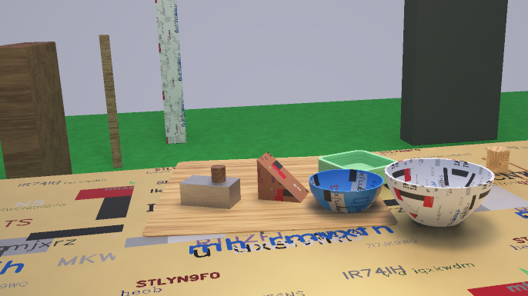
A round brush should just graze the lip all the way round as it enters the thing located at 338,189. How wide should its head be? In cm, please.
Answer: 8.6
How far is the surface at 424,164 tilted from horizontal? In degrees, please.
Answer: 79
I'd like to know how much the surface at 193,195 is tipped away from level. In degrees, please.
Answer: 90
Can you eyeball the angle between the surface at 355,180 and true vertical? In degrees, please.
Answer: 22
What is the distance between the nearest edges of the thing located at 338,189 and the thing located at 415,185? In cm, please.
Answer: 1.1
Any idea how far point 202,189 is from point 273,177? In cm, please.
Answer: 8.7
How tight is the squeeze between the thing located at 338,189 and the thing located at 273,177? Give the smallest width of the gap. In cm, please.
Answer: 1.9
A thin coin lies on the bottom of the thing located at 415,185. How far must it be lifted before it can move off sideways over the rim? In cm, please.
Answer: 4.8
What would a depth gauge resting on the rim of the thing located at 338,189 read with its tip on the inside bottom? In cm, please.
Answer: 2.7
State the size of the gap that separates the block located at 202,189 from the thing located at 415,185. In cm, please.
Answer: 17.9
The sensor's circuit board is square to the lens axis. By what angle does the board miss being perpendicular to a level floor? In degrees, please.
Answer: 14
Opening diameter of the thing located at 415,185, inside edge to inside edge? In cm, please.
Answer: 10.9
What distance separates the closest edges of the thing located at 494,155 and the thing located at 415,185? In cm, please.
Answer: 15.5
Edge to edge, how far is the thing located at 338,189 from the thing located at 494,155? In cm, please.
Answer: 20.6
